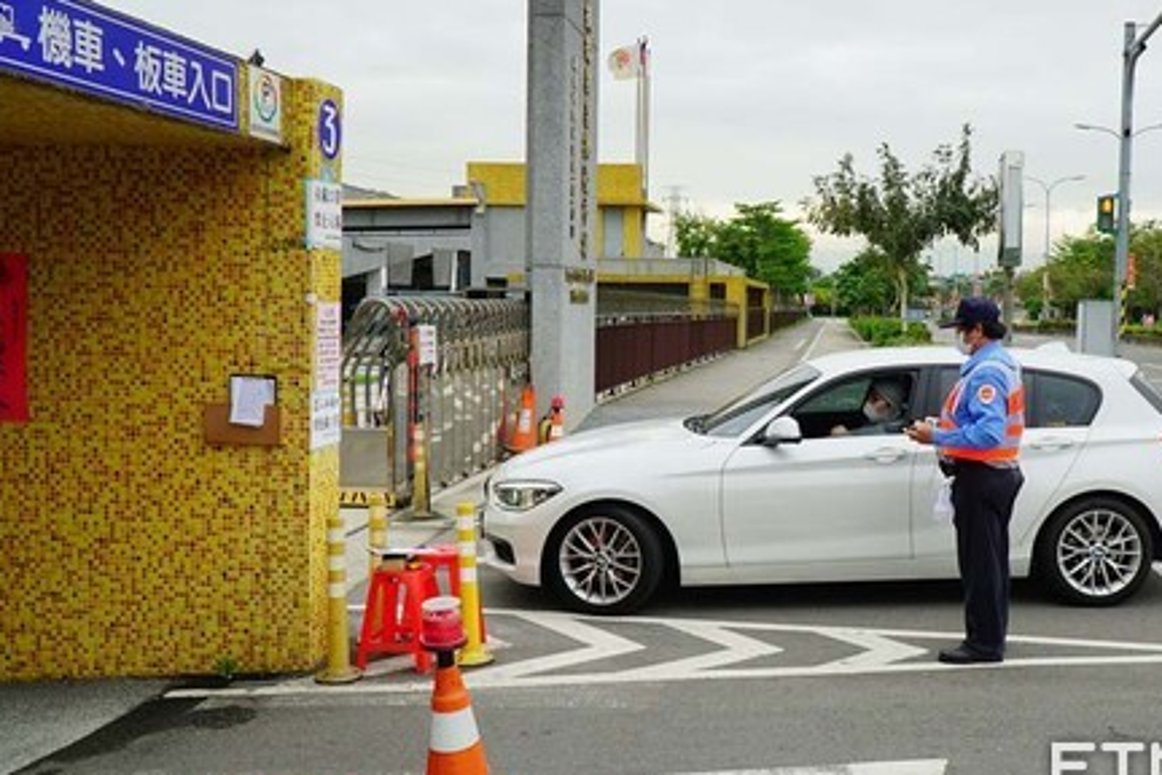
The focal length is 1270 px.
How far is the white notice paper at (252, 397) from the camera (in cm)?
609.8
